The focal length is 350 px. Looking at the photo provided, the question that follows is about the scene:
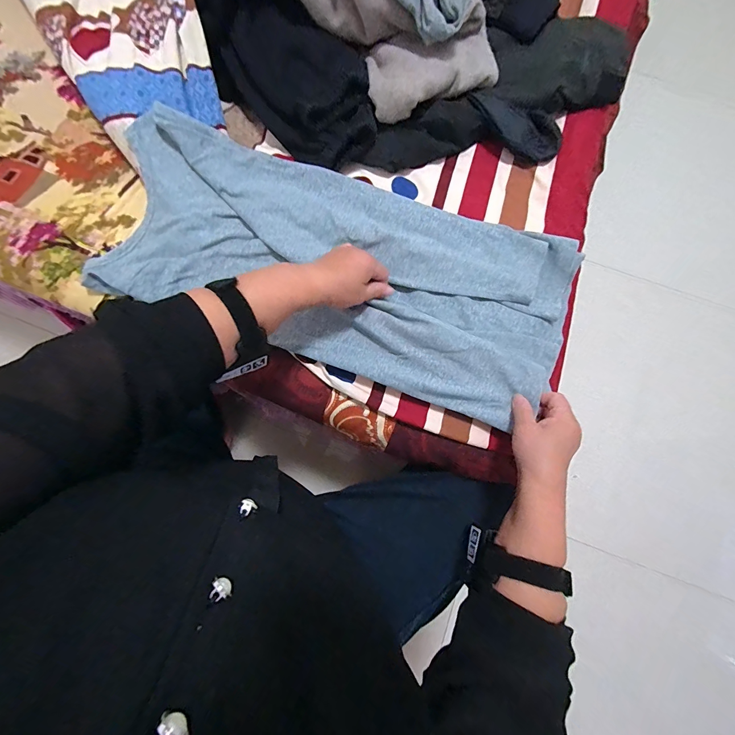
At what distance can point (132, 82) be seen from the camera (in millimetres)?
523

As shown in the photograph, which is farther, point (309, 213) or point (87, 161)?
point (87, 161)

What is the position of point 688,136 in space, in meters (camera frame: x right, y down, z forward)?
(1.151, -0.831, 1.258)

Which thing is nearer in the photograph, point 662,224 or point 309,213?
point 309,213

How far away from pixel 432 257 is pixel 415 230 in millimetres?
49

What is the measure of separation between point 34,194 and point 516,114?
29.80 inches

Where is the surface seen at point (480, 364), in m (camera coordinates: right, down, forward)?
(0.140, -0.004, 0.432)

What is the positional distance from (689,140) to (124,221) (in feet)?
5.862

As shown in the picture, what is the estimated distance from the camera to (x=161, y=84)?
0.522m

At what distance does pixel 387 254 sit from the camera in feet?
1.561

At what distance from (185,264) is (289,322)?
0.555ft

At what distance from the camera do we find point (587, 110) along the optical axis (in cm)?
53.1

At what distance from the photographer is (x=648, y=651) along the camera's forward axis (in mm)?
989

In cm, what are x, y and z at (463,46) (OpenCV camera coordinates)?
(13.6, -45.4, 49.5)

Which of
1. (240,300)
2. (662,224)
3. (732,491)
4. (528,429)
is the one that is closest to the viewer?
(240,300)

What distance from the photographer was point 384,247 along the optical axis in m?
0.474

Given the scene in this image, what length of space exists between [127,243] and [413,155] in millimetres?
446

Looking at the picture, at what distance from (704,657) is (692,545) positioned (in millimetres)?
256

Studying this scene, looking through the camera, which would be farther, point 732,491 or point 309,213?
point 732,491

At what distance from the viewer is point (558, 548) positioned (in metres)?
0.328

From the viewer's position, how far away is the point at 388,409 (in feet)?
1.455

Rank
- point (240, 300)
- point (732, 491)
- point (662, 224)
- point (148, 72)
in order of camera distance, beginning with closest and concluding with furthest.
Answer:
point (240, 300) → point (148, 72) → point (732, 491) → point (662, 224)

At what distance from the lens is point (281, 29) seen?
1.589 feet
